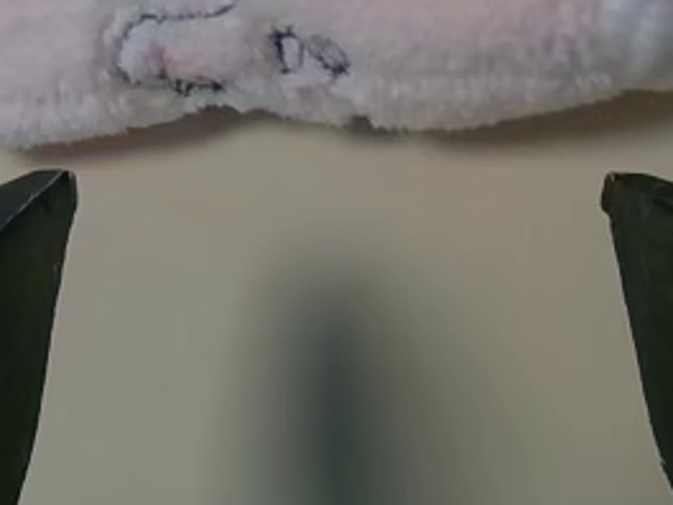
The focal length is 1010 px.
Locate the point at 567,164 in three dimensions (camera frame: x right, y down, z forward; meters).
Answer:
(0.035, -0.014, 0.160)

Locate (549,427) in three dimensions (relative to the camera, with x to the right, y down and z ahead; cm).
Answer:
(2.8, 2.3, 14.2)

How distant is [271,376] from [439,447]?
3.0 cm

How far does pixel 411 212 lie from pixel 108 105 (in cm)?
6.4

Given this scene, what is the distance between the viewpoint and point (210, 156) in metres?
0.190

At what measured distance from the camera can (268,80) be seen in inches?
6.59

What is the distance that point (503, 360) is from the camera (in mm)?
149

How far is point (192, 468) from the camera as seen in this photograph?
0.161 meters

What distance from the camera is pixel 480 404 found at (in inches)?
5.80

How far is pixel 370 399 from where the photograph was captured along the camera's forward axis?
15.4cm

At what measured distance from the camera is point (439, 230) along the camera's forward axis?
0.535 ft

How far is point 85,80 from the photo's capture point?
0.186 meters

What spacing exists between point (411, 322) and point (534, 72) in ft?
0.136

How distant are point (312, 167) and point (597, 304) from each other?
0.056 metres

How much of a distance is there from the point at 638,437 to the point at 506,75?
53 mm

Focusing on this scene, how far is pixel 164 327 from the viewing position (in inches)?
6.89

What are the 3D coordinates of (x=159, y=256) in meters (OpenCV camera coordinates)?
(-0.032, 0.001, 0.183)
